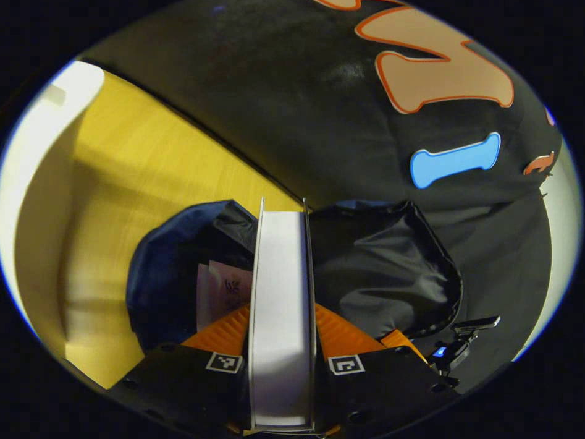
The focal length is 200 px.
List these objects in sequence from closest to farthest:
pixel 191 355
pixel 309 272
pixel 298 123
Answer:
pixel 191 355 < pixel 309 272 < pixel 298 123

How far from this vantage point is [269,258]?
4.87 inches

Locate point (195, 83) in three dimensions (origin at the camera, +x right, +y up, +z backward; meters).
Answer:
(-0.122, 0.201, -0.173)

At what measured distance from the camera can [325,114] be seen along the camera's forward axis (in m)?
0.24

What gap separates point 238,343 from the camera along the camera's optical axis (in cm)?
7.7

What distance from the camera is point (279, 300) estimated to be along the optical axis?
0.10 metres

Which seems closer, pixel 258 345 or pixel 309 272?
pixel 258 345

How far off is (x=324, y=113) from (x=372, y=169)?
18.1 centimetres

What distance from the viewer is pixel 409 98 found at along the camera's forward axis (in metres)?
0.19

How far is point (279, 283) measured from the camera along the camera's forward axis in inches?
4.40

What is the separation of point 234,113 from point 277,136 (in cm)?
8.3

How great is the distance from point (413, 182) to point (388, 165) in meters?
0.12

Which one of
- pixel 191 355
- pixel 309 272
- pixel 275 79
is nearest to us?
pixel 191 355

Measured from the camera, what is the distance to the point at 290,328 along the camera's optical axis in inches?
3.60

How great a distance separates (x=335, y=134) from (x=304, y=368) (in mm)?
320

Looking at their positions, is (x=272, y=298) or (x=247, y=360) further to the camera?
(x=272, y=298)

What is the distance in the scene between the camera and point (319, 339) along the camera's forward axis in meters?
0.09

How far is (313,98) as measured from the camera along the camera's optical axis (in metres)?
0.21

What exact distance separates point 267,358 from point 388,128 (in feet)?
1.13

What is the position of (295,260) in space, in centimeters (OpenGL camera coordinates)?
(0.2, -3.0, -12.4)

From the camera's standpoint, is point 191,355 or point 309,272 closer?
point 191,355

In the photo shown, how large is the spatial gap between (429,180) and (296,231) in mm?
440

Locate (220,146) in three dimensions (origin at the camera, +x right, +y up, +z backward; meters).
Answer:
(-0.123, 0.143, -0.305)
